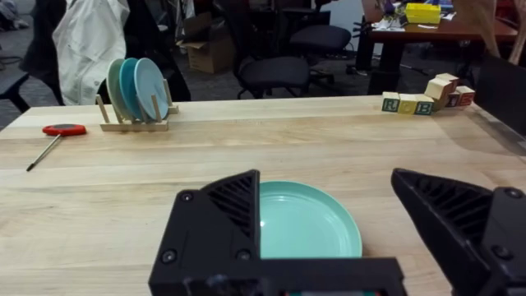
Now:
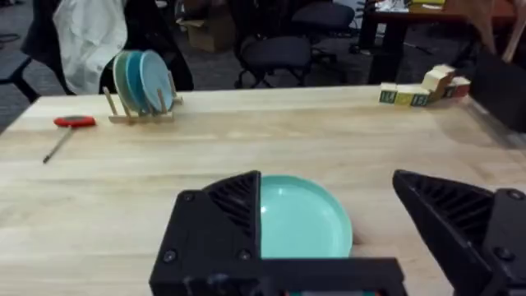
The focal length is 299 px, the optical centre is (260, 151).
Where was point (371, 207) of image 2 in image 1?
[380, 215]
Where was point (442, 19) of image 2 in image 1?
[438, 38]
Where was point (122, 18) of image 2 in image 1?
[121, 35]
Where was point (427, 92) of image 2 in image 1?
[431, 100]
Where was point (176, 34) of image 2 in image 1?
[175, 54]
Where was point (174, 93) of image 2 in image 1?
[170, 102]
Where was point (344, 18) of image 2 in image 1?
[341, 38]
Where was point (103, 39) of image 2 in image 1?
[101, 55]
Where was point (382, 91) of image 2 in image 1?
[384, 100]
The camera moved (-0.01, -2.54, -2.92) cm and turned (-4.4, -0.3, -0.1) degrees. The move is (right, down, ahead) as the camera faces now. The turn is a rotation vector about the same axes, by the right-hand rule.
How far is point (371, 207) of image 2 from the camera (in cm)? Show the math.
Match in image 1: (380, 215)
Lens distortion: small
With the camera's turn undone = (380, 215) rotated by (4.4, 0.3, 0.1) degrees = (380, 192)
Parallax in y = 192 − 207 = -15 px
Pixels from centre = 192 − 151 = 41 px
Depth = (focal length × move down − pixels from centre × move ahead) / parallax = (299 × (-2.54) − 41 × (-2.92)) / (-15) = (-759.46 − (-119.72)) / (-15) = -639.74 / (-15) = 42.6 cm
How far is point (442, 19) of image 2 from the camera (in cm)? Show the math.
Match in image 1: (438, 38)
Lens distortion: small
With the camera's turn undone = (438, 38) rotated by (4.4, 0.3, 0.1) degrees = (446, 11)
Parallax in y = 11 − 19 = -8 px, too small to triangulate
Estimated depth ≈ 147.2 cm
